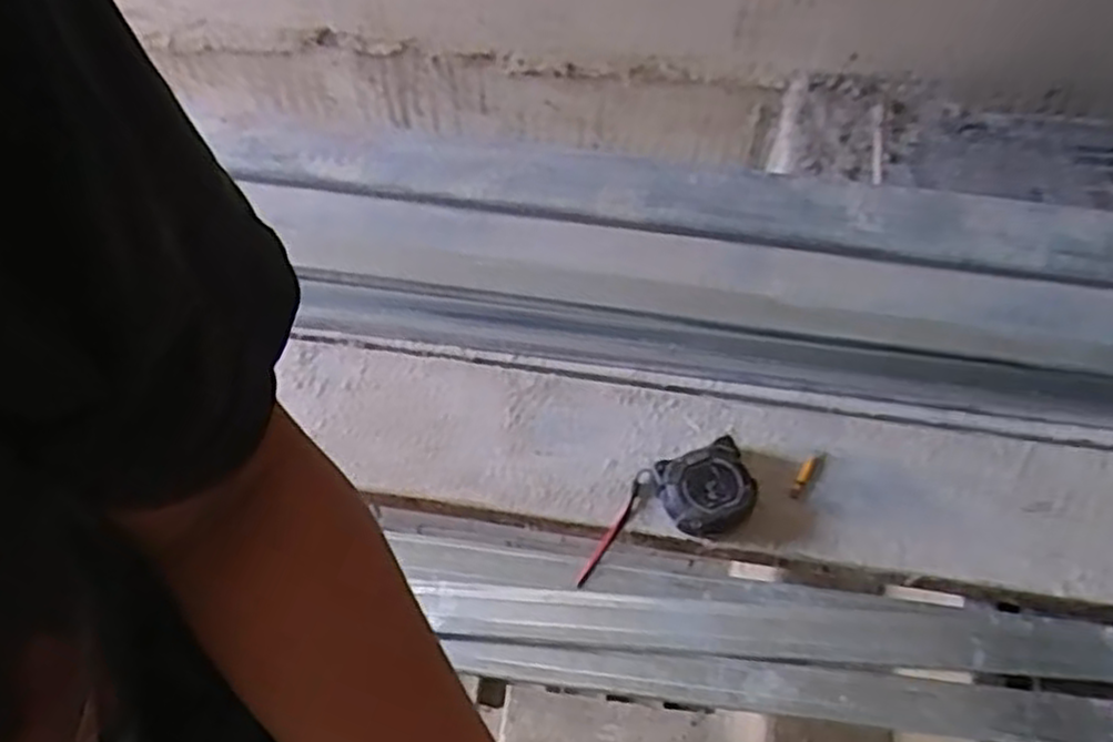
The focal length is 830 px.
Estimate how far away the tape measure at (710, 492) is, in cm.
75.4
